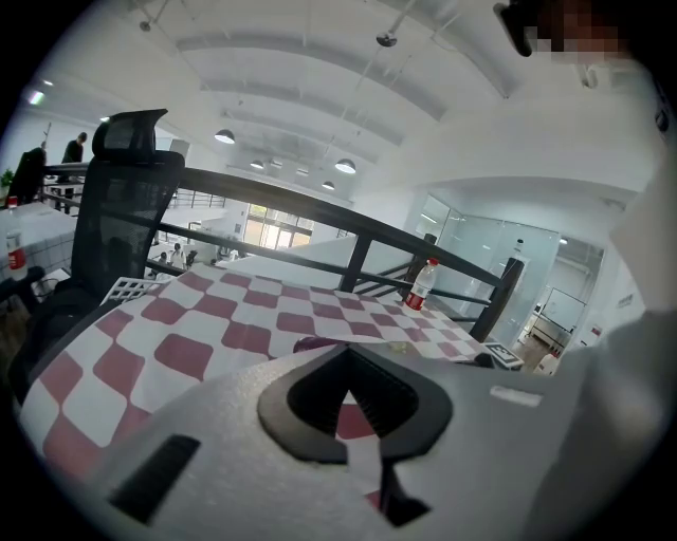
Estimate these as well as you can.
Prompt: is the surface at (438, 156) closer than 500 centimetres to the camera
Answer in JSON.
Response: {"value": true}

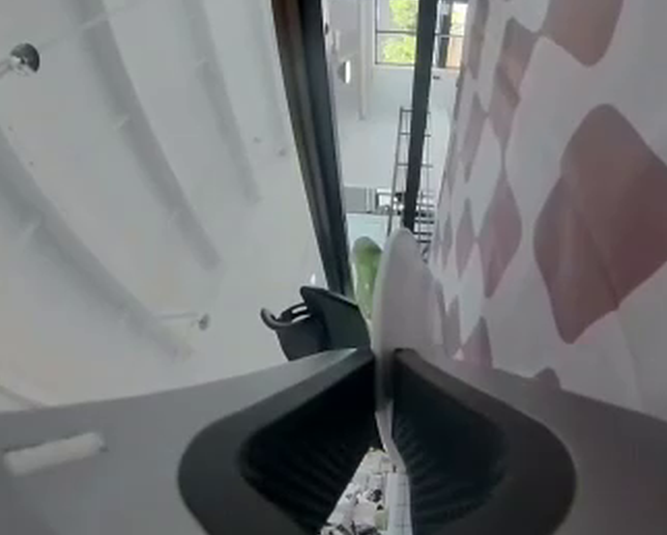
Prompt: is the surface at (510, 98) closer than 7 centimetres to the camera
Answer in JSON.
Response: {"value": false}

